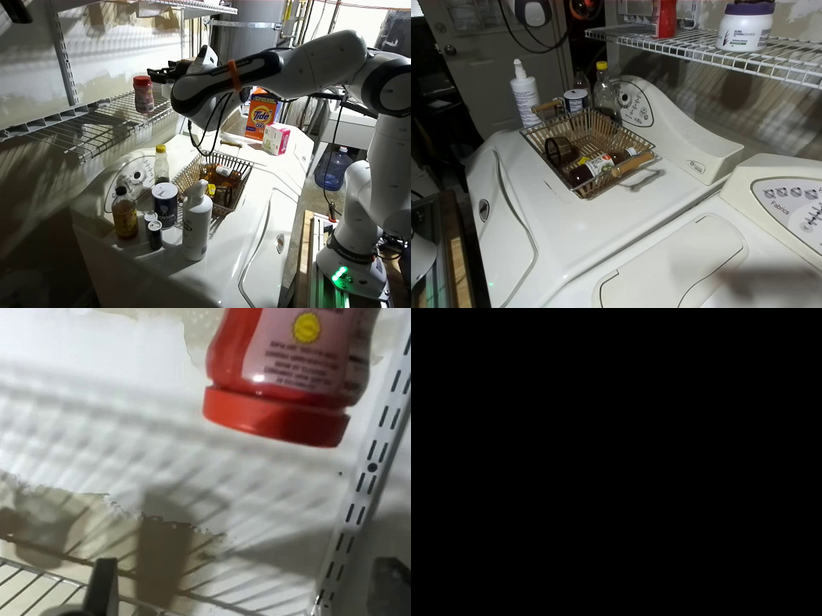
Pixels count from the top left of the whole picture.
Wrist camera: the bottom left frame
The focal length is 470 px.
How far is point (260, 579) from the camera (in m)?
0.520
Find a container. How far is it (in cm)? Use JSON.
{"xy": [289, 355], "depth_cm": 17.7}
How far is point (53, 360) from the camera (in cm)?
53.1
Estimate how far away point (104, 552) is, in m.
0.570
